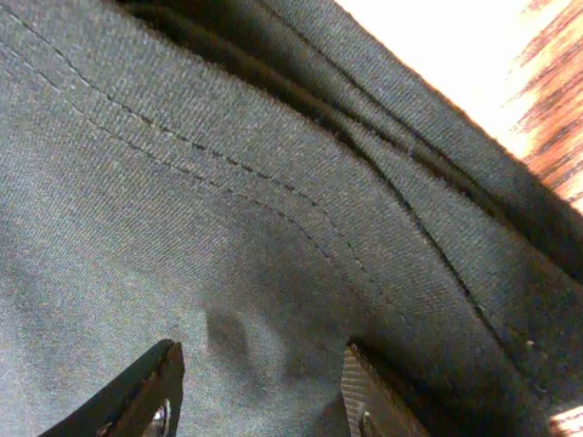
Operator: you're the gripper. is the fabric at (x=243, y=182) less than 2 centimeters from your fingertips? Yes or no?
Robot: no
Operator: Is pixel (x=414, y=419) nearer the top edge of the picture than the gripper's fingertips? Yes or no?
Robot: no
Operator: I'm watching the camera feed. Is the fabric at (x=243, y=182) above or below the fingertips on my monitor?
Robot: above
